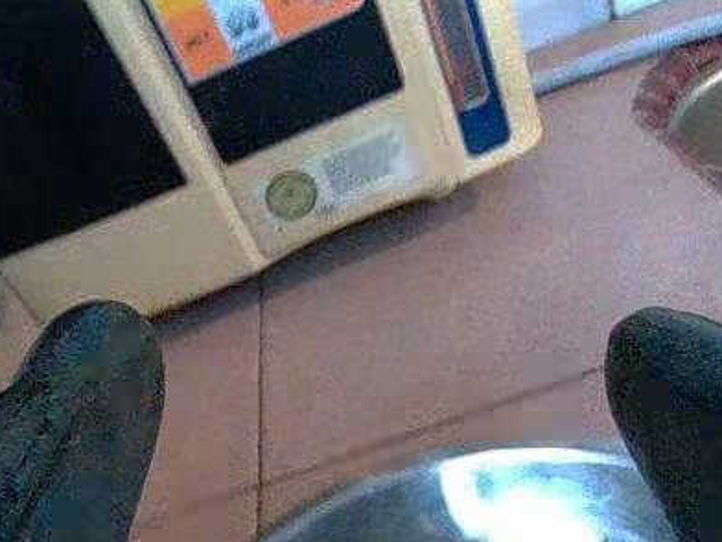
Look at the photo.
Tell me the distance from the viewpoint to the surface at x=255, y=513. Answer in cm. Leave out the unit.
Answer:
21.5
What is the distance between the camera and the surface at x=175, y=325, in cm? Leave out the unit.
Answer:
31.1
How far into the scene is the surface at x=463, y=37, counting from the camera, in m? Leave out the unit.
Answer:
0.264
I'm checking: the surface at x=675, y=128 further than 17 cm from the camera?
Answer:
yes
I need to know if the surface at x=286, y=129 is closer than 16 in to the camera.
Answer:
yes
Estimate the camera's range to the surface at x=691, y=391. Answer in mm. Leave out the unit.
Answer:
85
